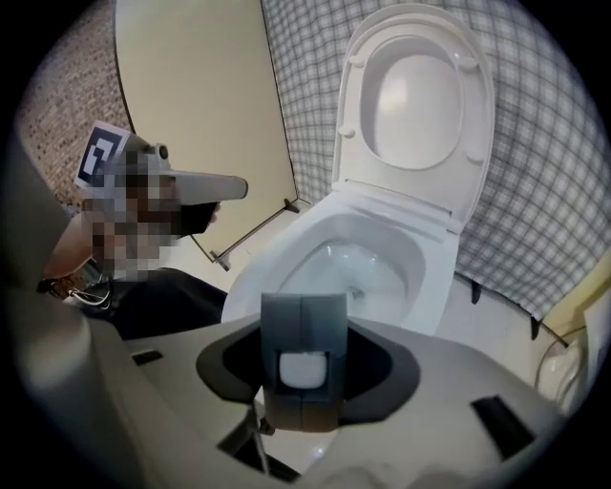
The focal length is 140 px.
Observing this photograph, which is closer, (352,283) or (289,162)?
(352,283)

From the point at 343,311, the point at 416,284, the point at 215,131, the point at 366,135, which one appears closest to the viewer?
the point at 343,311

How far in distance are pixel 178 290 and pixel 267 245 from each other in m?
0.21

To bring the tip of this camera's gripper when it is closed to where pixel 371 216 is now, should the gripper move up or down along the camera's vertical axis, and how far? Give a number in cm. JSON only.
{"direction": "up", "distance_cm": 11.7}

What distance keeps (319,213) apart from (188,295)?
0.36m

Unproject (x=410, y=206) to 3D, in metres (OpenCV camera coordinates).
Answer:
(0.253, -0.084, 0.297)

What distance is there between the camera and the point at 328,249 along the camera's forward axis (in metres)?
0.44

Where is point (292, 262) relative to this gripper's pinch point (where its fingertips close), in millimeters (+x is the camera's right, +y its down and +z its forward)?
(-25, -5, 219)

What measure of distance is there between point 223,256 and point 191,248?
276mm

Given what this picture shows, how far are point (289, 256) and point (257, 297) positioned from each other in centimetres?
11.4

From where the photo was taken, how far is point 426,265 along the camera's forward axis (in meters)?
0.22

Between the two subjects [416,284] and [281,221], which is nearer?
[416,284]

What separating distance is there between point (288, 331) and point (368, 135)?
1.430 ft

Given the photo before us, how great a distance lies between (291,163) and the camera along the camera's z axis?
3.489 ft

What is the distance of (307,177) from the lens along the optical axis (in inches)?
39.05

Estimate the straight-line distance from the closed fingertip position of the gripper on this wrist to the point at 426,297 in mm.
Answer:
215

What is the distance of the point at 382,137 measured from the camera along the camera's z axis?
0.994 ft

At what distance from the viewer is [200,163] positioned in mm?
623

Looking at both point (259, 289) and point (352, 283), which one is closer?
point (259, 289)

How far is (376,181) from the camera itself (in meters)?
0.34

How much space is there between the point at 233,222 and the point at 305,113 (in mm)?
821

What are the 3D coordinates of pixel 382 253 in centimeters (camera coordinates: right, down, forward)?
(20.9, 3.3, 36.8)

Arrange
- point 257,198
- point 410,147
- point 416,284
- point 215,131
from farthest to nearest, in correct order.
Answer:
point 257,198
point 215,131
point 410,147
point 416,284

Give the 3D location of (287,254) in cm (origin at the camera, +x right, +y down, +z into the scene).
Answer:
(-4.0, 2.8, 30.8)

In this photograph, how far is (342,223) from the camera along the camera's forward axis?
0.38 m

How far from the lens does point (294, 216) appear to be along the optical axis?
1139 millimetres

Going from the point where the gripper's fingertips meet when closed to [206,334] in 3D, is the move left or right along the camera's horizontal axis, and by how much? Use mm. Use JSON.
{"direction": "left", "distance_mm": 46}
